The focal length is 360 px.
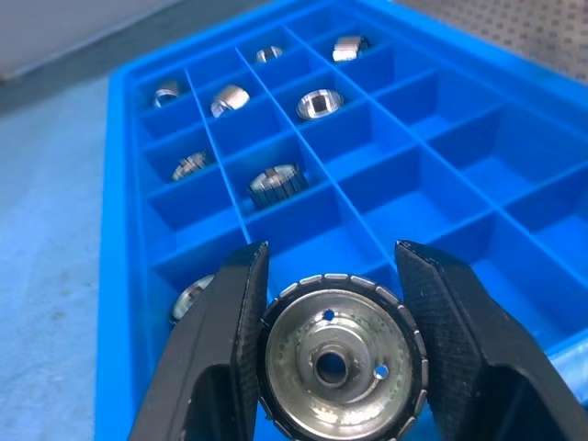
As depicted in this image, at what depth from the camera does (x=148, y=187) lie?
0.739ft

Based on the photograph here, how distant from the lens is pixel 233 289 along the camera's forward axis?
0.072 meters

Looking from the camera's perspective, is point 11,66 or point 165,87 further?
point 11,66

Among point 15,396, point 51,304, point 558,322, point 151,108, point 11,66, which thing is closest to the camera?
point 558,322

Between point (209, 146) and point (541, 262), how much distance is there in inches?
8.33

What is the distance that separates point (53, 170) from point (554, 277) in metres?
0.408

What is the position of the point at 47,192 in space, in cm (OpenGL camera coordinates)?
(-22.8, 2.7, -32.4)

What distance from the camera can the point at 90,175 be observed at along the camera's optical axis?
0.322 metres

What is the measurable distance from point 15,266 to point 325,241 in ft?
0.787

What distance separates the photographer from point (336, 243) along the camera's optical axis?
0.192 metres

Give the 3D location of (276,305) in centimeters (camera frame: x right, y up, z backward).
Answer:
(-0.4, -1.9, -8.0)

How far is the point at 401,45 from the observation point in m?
0.255

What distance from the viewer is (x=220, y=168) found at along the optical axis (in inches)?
8.49

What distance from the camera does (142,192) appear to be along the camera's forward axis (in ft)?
0.705

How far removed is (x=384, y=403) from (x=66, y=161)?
387 millimetres

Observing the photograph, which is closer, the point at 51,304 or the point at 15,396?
the point at 15,396

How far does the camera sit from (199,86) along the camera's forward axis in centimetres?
32.4

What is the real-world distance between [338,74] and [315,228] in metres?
0.127

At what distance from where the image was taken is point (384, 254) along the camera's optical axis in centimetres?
14.5

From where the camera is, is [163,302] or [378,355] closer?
[378,355]

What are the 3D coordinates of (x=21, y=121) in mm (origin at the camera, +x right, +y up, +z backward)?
(-355, 131, -456)

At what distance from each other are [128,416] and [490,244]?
159mm

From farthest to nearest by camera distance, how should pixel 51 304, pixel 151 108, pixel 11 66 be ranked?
pixel 11 66 → pixel 151 108 → pixel 51 304
